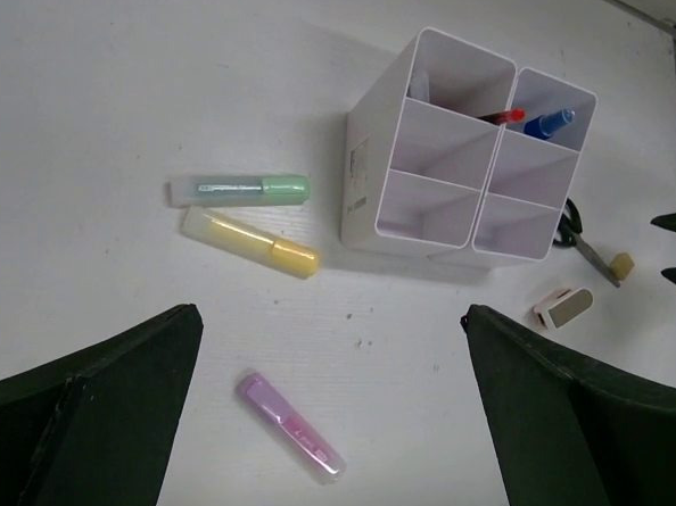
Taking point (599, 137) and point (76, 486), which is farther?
point (599, 137)

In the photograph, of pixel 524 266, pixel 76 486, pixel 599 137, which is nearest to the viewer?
pixel 76 486

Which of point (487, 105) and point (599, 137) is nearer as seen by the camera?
point (487, 105)

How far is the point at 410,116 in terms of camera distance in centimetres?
35.9

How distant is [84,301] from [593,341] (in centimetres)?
54.8

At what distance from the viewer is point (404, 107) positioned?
0.34 meters

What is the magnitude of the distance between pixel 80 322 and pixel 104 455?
10.72 inches

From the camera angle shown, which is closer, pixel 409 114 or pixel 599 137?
pixel 409 114

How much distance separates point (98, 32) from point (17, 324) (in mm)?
235

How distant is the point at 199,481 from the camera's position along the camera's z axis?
34.0 centimetres

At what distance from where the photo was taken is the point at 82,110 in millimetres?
350

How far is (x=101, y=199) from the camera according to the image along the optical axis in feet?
1.13

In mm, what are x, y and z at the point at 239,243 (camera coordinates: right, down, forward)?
(-81, -7, 373)

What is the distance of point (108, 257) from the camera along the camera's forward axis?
341 millimetres

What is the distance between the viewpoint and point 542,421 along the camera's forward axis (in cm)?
9.2

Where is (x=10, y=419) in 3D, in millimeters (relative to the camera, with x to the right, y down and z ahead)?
(-50, 25, 68)

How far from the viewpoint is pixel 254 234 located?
37.6 centimetres

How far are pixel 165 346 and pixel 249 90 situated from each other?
13.19 inches

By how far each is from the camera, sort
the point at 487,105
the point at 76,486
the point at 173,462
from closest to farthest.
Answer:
1. the point at 76,486
2. the point at 173,462
3. the point at 487,105

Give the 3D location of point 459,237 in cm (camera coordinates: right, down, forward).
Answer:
(10.9, -1.4, 39.9)

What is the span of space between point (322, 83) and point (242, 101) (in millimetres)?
85

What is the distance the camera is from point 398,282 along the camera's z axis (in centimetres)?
43.8

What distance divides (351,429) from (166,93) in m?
0.33
